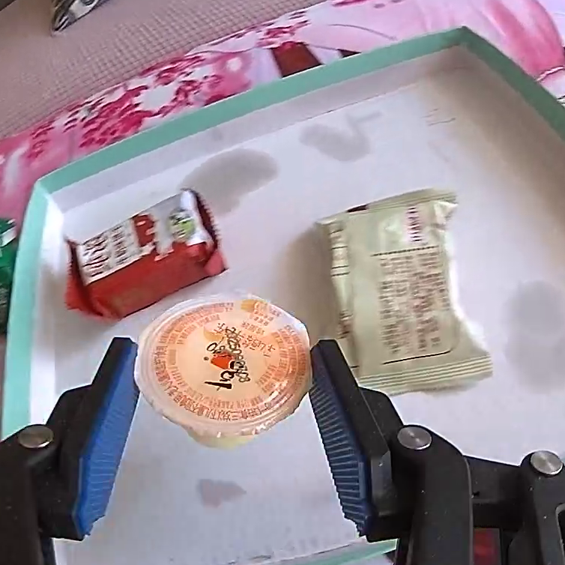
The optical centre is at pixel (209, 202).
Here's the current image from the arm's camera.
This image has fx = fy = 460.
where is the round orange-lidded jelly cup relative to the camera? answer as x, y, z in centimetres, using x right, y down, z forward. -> [0.1, 3.6, 11.4]
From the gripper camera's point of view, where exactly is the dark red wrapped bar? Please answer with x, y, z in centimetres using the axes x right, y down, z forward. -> [-3.2, 1.6, 20.4]
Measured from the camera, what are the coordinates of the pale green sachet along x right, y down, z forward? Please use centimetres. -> [7.0, 2.4, 16.2]
